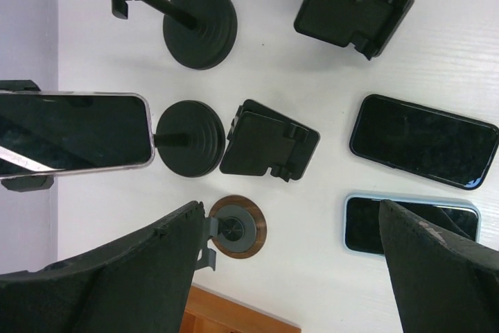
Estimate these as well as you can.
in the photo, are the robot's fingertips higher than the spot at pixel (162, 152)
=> No.
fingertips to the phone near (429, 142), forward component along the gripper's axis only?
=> About 152 mm along the axis.
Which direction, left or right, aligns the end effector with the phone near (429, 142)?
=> Pretty sure it's right.
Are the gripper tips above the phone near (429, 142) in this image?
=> No.
